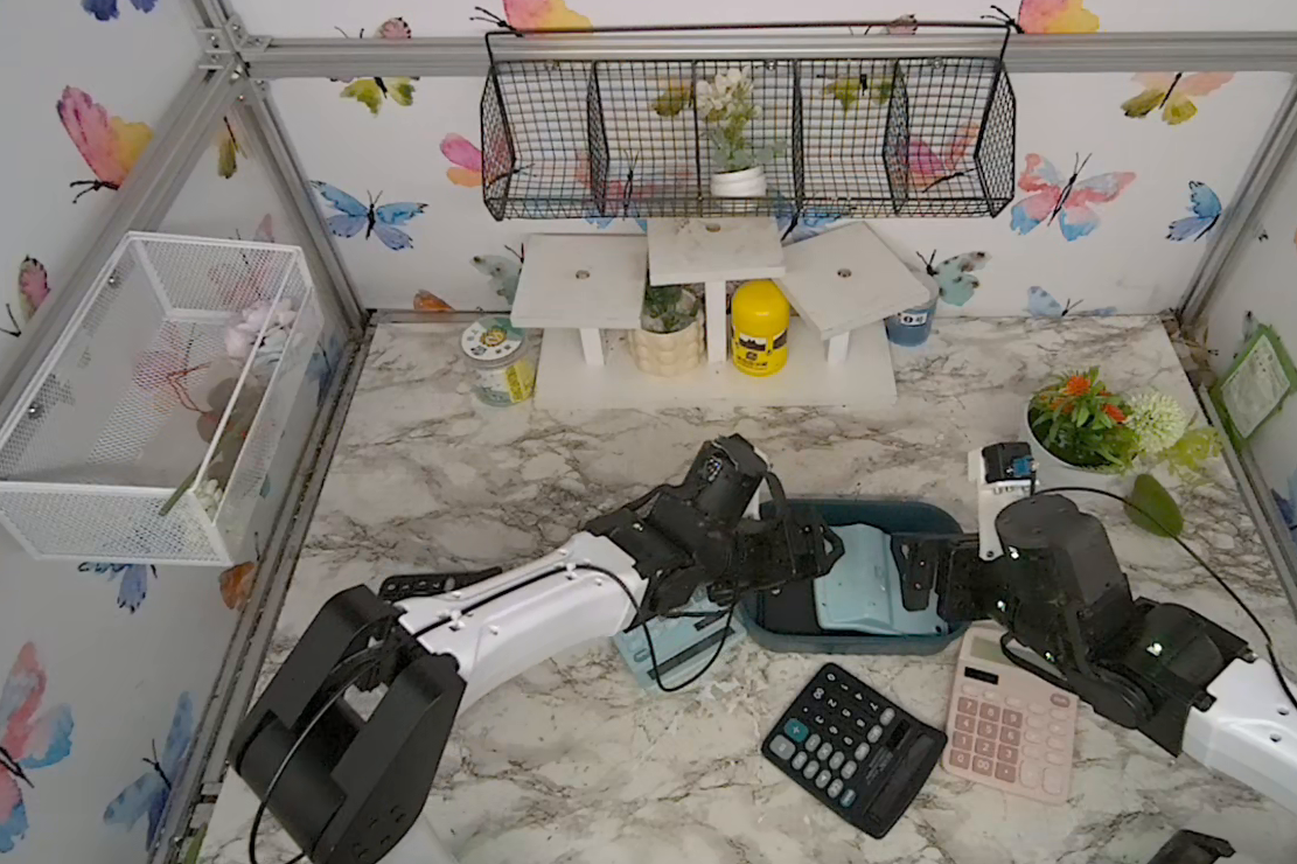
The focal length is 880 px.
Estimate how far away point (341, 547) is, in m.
1.006
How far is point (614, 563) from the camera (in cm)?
61.3
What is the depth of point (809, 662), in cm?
91.7
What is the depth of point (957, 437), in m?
1.108
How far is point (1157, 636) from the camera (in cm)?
56.9
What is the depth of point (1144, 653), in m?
0.561
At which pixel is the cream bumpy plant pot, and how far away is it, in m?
(671, 329), 1.131 m
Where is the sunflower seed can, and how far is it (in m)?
(501, 356), 1.077 m
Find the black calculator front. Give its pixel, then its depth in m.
(857, 750), 0.836 m
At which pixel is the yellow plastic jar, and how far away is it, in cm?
(760, 307), 107.7 cm
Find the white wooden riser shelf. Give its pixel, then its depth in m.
(745, 315), 1.087 m
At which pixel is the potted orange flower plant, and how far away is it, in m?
(1142, 432), 0.919 m
